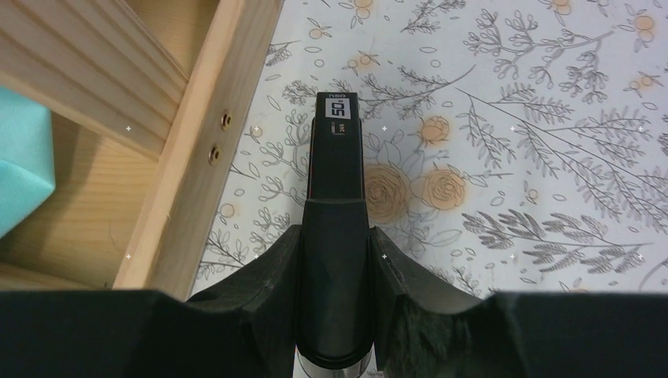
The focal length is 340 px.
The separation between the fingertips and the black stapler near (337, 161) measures 3 cm.
